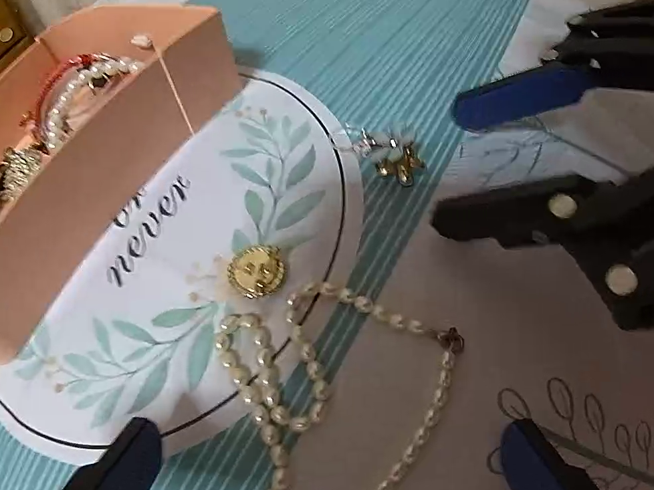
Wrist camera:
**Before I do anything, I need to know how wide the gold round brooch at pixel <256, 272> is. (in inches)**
0.8

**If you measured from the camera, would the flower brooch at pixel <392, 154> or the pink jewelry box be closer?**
pink jewelry box

